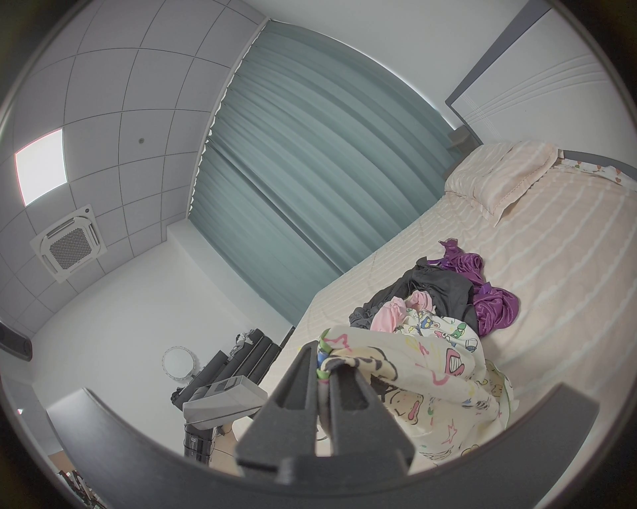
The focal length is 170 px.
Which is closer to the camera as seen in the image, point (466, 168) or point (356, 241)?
point (466, 168)

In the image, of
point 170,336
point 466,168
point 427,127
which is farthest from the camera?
point 170,336

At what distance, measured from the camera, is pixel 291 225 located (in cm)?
196.6

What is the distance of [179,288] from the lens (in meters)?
2.394

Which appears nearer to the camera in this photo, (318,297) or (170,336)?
(318,297)

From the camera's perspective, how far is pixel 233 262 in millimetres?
2759

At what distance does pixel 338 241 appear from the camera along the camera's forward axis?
6.016ft

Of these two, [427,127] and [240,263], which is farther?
[240,263]

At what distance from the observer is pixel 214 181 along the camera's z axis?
83.16 inches

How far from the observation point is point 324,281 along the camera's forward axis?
2.173m

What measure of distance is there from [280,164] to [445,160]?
1.573 meters

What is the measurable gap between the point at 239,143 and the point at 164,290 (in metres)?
2.538

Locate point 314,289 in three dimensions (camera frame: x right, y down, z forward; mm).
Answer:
(-48, 466, 2308)

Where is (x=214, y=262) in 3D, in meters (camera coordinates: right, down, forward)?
(-1.778, 0.128, 2.691)

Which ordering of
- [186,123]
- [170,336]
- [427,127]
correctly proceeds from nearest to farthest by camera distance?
[427,127], [186,123], [170,336]

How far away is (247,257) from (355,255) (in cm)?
167.6

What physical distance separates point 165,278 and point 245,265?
147.8cm

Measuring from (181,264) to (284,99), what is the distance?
3029 millimetres

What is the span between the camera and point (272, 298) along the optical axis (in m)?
2.778

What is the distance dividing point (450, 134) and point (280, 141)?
1.571m

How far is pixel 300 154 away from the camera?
1542mm

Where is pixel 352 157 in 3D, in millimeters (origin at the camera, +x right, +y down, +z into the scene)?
(305, -863, 1391)

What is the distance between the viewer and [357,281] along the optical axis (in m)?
1.195
